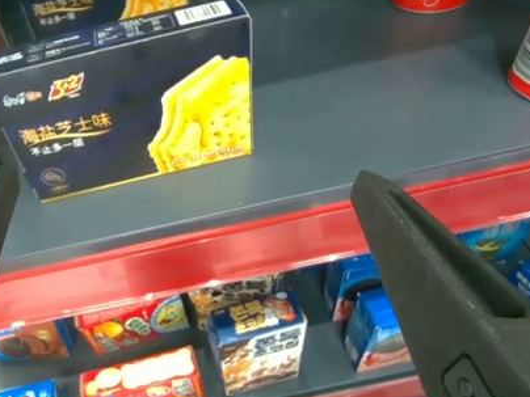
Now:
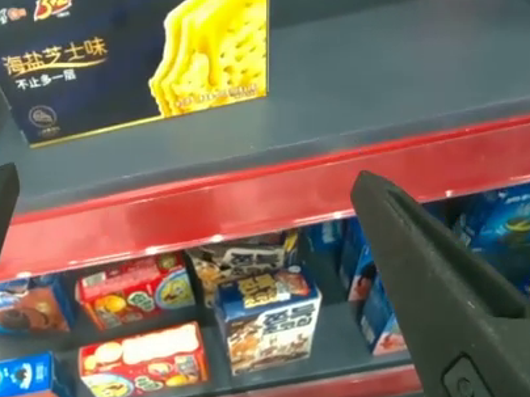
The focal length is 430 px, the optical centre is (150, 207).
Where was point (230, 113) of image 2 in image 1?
[220, 169]
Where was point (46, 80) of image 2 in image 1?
[57, 148]
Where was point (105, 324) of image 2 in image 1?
[103, 349]
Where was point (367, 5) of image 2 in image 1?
[338, 65]
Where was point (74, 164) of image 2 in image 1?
[82, 219]
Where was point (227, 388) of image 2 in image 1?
out of view
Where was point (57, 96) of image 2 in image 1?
[66, 160]
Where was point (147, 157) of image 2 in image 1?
[148, 213]
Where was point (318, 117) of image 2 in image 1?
[296, 174]
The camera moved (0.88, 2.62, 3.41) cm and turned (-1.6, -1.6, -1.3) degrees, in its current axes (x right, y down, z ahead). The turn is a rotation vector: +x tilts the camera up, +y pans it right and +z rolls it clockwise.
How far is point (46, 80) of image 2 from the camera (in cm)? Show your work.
Match in image 1: (57, 148)
Lens distortion: small
With the camera's turn undone = (57, 148) rotated by (1.6, 1.6, 1.3) degrees = (71, 134)
Shift in y = 134 - 80 = 54 px
Pixels from centre = 134 - 207 = -73 px
Depth = (focal length × move down - pixels from centre × move ahead) / shift = (430 × 2.62 - (-73) × 3.41) / 54 = (1126.6 - (-248.93)) / 54 = 1375.53 / 54 = 25.5 cm
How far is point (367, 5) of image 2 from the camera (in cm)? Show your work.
Match in image 1: (338, 65)
Lens distortion: small
With the camera's turn undone = (338, 65) rotated by (1.6, 1.6, 1.3) degrees = (358, 54)
Shift in y = 54 - 5 = 49 px
Pixels from centre = 54 - 207 = -153 px
Depth = (focal length × move down - pixels from centre × move ahead) / shift = (430 × 2.62 - (-153) × 3.41) / 49 = (1126.6 - (-521.73)) / 49 = 1648.33 / 49 = 33.6 cm
